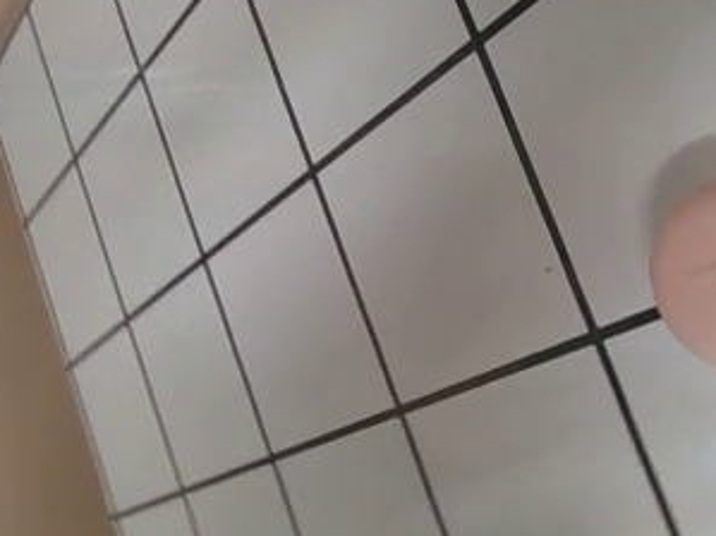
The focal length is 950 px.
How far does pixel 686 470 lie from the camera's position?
0.883ft

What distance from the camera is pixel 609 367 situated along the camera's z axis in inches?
11.25

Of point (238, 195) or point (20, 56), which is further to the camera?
point (20, 56)

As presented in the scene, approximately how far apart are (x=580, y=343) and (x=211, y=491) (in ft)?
0.852

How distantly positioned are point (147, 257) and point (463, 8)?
252 millimetres

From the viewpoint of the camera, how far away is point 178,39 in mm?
439

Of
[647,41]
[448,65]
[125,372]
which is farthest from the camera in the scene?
[125,372]

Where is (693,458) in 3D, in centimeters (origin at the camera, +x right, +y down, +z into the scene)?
(9.5, 5.4, 26.7)

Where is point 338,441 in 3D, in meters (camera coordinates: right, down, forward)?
(-0.008, 0.073, 0.395)

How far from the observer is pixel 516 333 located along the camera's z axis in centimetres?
31.0

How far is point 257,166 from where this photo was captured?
16.06 inches

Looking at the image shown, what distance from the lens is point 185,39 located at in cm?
43.5

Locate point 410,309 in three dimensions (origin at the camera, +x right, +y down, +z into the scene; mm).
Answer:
(19, 15, 347)

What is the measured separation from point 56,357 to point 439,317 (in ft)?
1.225

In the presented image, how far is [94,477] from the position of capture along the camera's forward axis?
23.88 inches

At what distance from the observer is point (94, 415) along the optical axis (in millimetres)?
589

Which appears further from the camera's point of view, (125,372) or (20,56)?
(20,56)

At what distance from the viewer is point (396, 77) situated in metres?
0.334

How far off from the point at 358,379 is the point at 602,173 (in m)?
0.144

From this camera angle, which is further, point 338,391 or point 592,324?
point 338,391

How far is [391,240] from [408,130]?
0.042m

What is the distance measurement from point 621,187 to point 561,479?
98mm

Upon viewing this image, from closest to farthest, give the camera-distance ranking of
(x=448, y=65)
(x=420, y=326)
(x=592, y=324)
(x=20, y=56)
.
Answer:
(x=592, y=324), (x=448, y=65), (x=420, y=326), (x=20, y=56)
